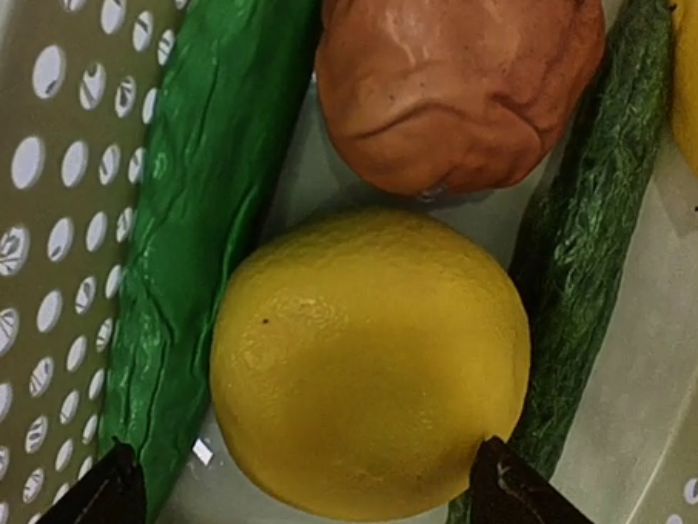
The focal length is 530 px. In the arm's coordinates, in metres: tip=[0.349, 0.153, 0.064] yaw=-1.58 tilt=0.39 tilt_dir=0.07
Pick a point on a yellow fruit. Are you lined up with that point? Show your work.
Yellow fruit: pixel (369, 361)
Going straight down, the gripper lands at: (305, 468)
Offset right in the picture ~ 0.012 m
Offset up in the picture ~ 0.024 m
Picture right, in the arm's axes = (cos(yaw), sin(yaw)) = (cos(-1.58), sin(-1.58)) = (-0.009, -1.000)
Picture up, in the arm's axes = (-sin(yaw), cos(yaw)) = (1.000, -0.009)
Move = offset right * picture right + offset up * picture up = 0.012 * (-0.009, -1.000) + 0.024 * (1.000, -0.009) = (0.024, -0.012) m
New position = tip + move = (0.349, 0.153) + (0.024, -0.012) = (0.373, 0.141) m
Distance to move = sqrt(0.024**2 + (-0.012)**2) = 0.027 m
Lined up (within 0.02 m)? 0.027 >= 0.02, so no
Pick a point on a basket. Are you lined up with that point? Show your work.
Basket: pixel (677, 449)
Going straight down, the gripper lands at: (305, 468)
Offset right in the picture ~ 0.129 m
Offset up in the picture ~ -0.041 m (measured parallel to the ground, though from here the point appears above the landing spot)
Picture right, in the arm's axes = (cos(yaw), sin(yaw)) = (cos(-1.58), sin(-1.58)) = (-0.009, -1.000)
Picture up, in the arm's axes = (-sin(yaw), cos(yaw)) = (1.000, -0.009)
Move = offset right * picture right + offset up * picture up = 0.129 * (-0.009, -1.000) + (-0.041) * (1.000, -0.009) = (-0.042, -0.129) m
New position = tip + move = (0.349, 0.153) + (-0.042, -0.129) = (0.307, 0.024) m
Distance to move = sqrt((-0.042)**2 + (-0.129)**2) = 0.136 m
Lined up (within 0.02 m)? 0.136 >= 0.02, so no
